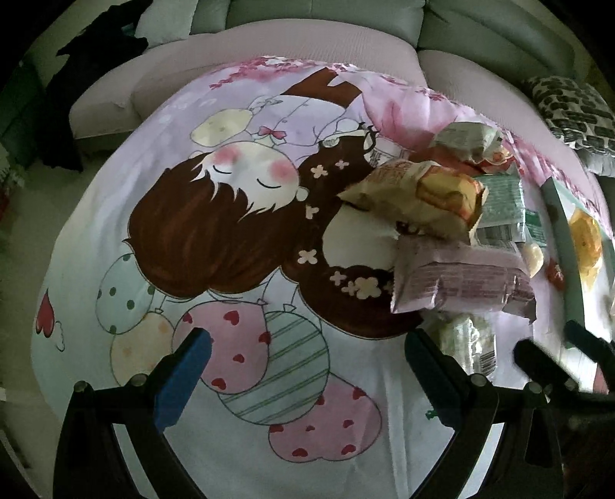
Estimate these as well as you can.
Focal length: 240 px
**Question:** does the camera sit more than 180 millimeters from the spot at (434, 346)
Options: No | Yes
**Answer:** No

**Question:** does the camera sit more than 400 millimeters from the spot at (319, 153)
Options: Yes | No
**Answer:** No

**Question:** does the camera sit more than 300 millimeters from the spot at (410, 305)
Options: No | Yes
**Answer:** No

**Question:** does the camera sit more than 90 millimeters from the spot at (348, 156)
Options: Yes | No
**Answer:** Yes

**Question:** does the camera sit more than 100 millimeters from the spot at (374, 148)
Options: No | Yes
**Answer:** Yes

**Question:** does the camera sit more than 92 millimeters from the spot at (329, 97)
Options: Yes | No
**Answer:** Yes

